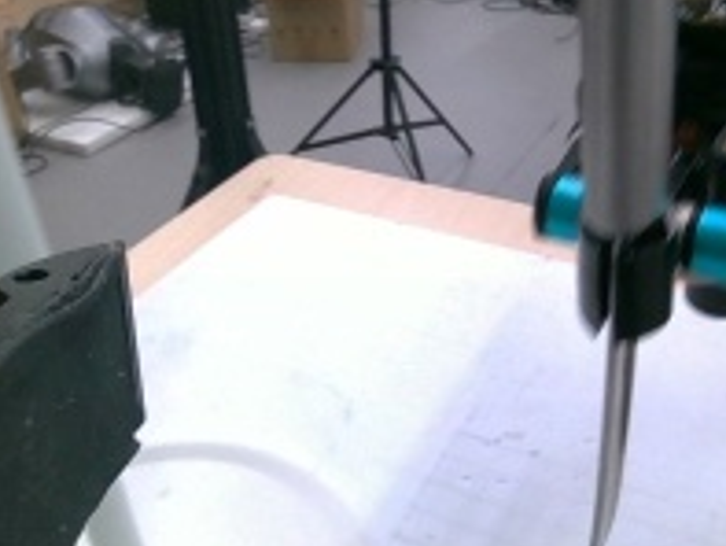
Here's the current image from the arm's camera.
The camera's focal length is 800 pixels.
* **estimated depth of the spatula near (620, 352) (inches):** 6.5
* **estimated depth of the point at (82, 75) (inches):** 94.5
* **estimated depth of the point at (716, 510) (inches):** 16.0
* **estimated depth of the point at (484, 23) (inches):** 122.1
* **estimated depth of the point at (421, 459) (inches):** 17.7
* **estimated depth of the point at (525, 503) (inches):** 16.5
